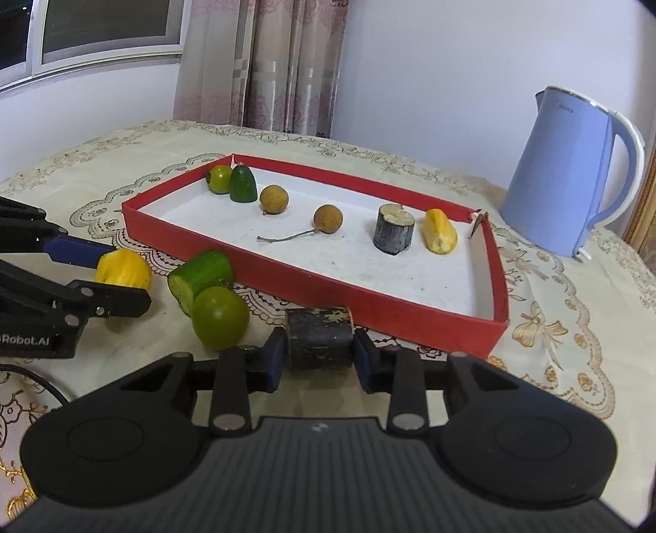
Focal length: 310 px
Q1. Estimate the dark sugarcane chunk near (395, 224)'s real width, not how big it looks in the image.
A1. 3.4 cm

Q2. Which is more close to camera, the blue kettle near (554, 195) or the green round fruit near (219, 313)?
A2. The green round fruit

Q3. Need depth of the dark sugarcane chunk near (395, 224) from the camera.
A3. 26.2 cm

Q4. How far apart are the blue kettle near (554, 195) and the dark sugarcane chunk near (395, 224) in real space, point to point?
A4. 27.3 cm

